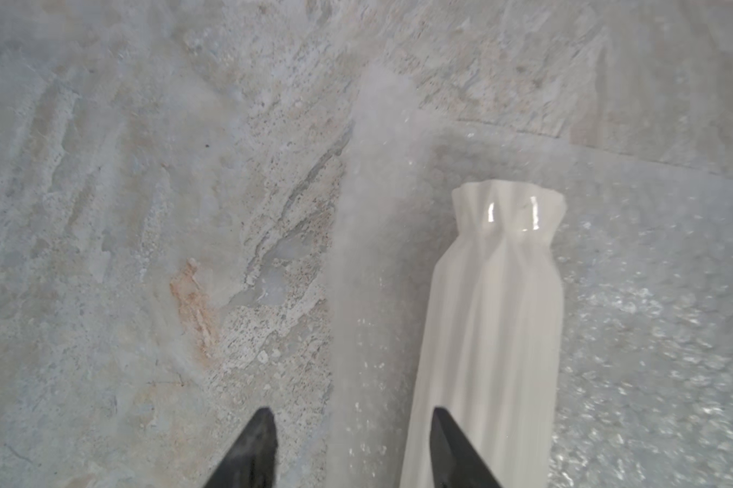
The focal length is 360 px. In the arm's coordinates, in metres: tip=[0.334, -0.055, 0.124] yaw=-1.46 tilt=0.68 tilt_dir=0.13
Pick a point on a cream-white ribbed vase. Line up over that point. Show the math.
Cream-white ribbed vase: at (488, 362)
Going straight down, the gripper lands at: (356, 356)
Gap right in the picture ≈ 0.060 m
Gap up in the picture ≈ 0.003 m
Picture right, in the arm's axes = (cos(yaw), sin(yaw)) = (cos(-1.46), sin(-1.46)) = (0.111, -0.994)
Picture up, in the arm's axes = (-sin(yaw), cos(yaw)) = (0.994, 0.111)
Move = gap right × picture right + gap up × picture up = 0.060 × (0.111, -0.994) + 0.003 × (0.994, 0.111) = (0.010, -0.059) m
Target = tip + move = (0.334, -0.055) + (0.010, -0.059) = (0.344, -0.114) m
Distance to move = √(0.010² + (-0.059)²) = 0.060 m
Lined up to begin with (within 0.02 m)? 0.060 ≥ 0.02, so no
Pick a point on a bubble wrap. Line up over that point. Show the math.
Bubble wrap: at (720, 402)
Going straight down, the gripper lands at: (356, 356)
Gap right in the picture ≈ 0.196 m
Gap up in the picture ≈ -0.023 m
Picture right, in the arm's axes = (cos(yaw), sin(yaw)) = (cos(-1.46), sin(-1.46)) = (0.111, -0.994)
Picture up, in the arm's axes = (-sin(yaw), cos(yaw)) = (0.994, 0.111)
Move = gap right × picture right + gap up × picture up = 0.196 × (0.111, -0.994) + (-0.023) × (0.994, 0.111) = (-0.001, -0.197) m
Target = tip + move = (0.334, -0.055) + (-0.001, -0.197) = (0.333, -0.252) m
Distance to move = √((-0.001)² + (-0.197)²) = 0.197 m
Lined up to begin with (within 0.02 m)? 0.197 ≥ 0.02, so no
